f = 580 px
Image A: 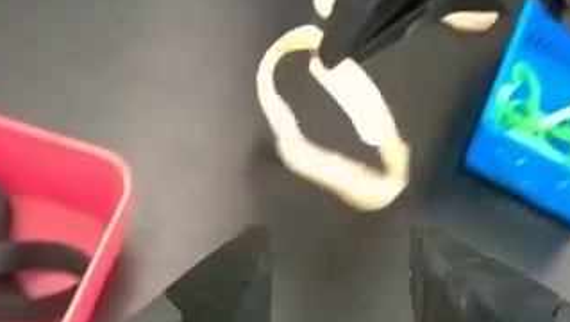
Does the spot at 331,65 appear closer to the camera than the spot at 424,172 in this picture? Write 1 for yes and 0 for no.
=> 1
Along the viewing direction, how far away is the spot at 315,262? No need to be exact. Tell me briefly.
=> Somewhere near 336 mm.
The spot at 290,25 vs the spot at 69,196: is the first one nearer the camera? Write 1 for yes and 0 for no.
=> 0
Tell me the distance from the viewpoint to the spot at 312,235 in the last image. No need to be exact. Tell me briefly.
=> It's 344 mm away.
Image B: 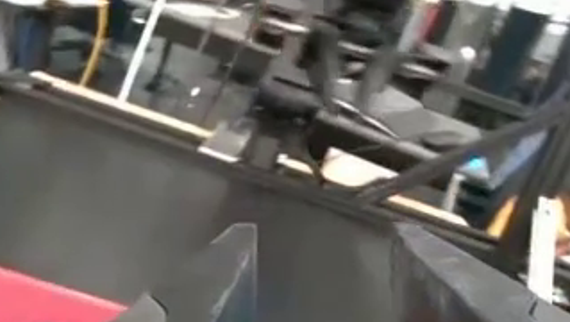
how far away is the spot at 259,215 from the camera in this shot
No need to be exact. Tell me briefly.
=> 700 mm, roughly.
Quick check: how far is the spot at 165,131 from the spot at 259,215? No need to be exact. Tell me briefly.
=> My estimate is 246 mm.
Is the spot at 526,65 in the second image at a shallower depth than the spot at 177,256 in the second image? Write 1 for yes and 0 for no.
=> 0
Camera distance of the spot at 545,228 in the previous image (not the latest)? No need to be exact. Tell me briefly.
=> Approximately 379 mm.
